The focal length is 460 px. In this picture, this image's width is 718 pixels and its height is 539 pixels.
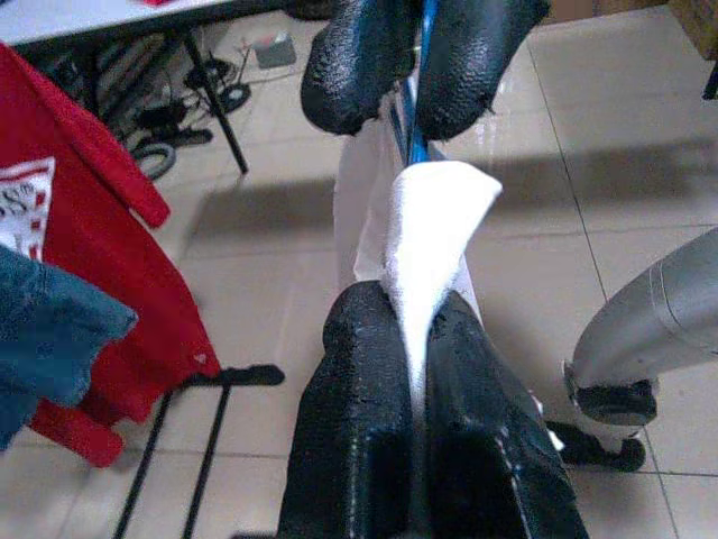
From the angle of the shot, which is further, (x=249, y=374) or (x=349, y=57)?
(x=249, y=374)

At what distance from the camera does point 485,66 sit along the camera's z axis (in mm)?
86

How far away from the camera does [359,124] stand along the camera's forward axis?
9.4 cm

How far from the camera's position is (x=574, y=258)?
1.075 m

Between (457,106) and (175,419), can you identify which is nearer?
(457,106)

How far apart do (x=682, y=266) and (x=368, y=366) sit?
44.2 centimetres

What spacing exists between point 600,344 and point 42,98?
2.390 ft

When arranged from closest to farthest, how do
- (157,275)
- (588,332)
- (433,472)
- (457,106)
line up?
(433,472), (457,106), (588,332), (157,275)

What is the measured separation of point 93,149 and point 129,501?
71.0cm

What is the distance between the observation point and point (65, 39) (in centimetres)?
68.9

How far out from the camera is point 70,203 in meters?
0.638

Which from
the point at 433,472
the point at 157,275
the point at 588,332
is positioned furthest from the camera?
the point at 157,275

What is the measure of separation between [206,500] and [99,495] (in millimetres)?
250

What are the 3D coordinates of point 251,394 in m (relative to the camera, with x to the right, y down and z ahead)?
(-0.241, 0.266, 1.012)

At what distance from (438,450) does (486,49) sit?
2.89 inches

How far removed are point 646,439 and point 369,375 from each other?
3.154 ft

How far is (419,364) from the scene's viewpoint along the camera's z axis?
0.070m

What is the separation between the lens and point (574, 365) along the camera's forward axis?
58.9cm

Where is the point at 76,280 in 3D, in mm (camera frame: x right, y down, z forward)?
(-355, 6, 569)

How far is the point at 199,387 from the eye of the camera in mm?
1052

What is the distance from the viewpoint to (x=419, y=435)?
0.067 meters

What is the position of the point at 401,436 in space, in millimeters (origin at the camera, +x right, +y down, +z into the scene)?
(5, 21, 61)
